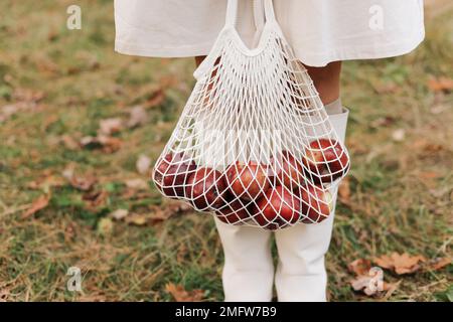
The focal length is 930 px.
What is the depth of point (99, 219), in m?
2.166
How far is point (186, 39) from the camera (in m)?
1.563
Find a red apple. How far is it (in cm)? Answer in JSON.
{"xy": [277, 208], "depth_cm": 153.1}
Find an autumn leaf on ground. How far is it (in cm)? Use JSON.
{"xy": [400, 263], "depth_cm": 196.8}
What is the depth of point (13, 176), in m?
2.308
